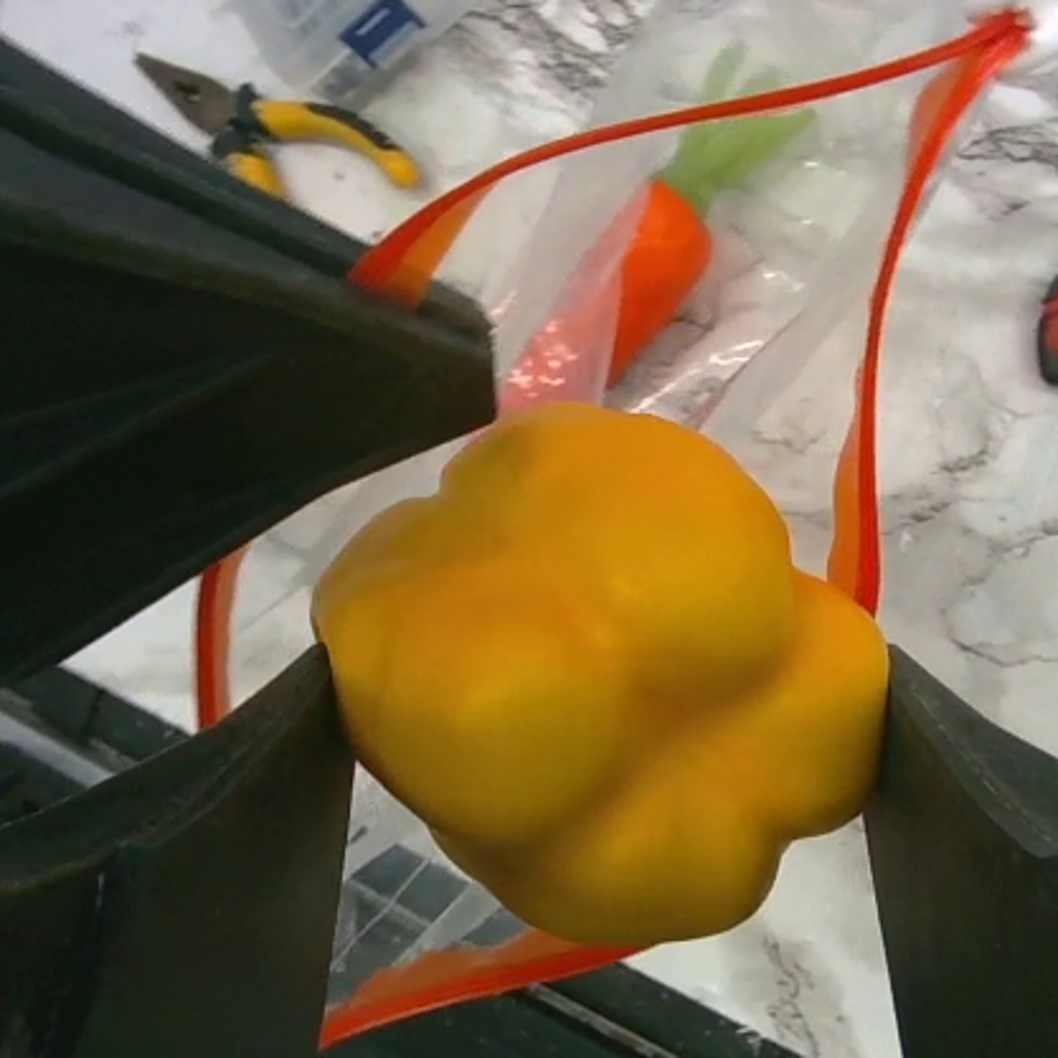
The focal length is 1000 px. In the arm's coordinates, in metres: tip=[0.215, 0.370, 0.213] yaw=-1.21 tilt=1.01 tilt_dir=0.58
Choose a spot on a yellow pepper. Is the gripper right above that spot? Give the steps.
Yellow pepper: pixel (594, 673)
Going straight down, the gripper lands at: (838, 655)
Error right in the picture: about 0.012 m (as if seen from straight overhead; perspective puts the point's pixel left of the landing spot)
Error up in the picture: about 0.002 m
Picture right, in the arm's axes = (cos(yaw), sin(yaw)) = (cos(-1.21), sin(-1.21)) = (0.353, -0.936)
Picture up, in the arm's axes = (-sin(yaw), cos(yaw)) = (0.936, 0.353)
Move = error right * picture right + error up * picture up = 0.012 * (0.353, -0.936) + 0.002 * (0.936, 0.353) = (0.006, -0.011) m
New position = tip + move = (0.215, 0.370) + (0.006, -0.011) = (0.221, 0.359) m
Length of the move = sqrt(0.006^2 + (-0.011)^2) = 0.013 m
Lined up (within 0.02 m)? 0.013 < 0.02, so yes
